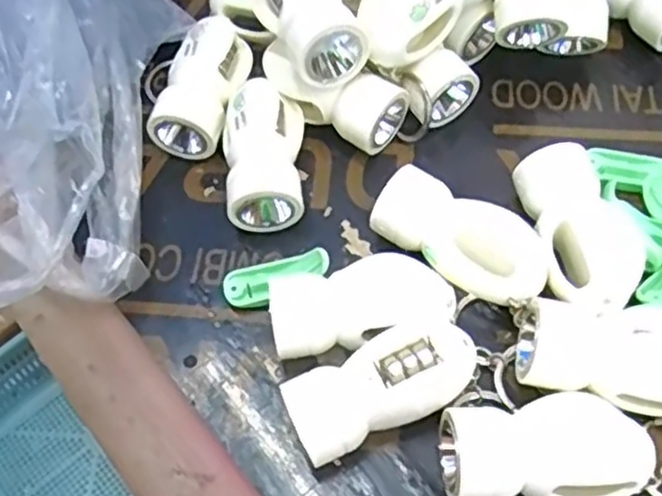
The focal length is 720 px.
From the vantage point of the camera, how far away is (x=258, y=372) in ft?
0.88

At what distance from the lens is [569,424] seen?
0.778ft

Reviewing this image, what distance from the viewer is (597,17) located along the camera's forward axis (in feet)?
1.04

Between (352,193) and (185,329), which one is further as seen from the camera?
(352,193)

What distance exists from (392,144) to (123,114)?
114 millimetres

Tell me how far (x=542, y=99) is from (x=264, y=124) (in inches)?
5.07

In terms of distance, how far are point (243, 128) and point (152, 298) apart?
77 mm

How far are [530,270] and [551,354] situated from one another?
0.03 meters

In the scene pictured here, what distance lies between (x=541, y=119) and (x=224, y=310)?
0.537 feet

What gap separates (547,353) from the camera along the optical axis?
24.3 centimetres

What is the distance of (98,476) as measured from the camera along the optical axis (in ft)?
2.70

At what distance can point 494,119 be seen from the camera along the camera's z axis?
1.059 feet

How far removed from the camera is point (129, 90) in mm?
287

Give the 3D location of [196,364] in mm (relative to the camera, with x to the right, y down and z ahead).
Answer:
(-51, 44, 271)

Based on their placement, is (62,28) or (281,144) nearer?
(62,28)

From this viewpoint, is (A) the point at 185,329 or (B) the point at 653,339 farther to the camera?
(A) the point at 185,329

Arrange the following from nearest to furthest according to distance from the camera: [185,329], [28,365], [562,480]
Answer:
[562,480], [185,329], [28,365]

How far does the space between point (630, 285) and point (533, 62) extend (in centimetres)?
12.6

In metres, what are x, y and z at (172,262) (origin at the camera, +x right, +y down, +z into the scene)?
(-0.064, 0.006, 0.292)

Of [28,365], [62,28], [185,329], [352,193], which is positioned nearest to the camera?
[62,28]

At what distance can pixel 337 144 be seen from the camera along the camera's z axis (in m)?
0.32

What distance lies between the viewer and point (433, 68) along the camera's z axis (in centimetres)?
30.5

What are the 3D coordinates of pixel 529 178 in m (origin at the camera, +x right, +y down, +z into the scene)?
(0.077, -0.027, 0.282)
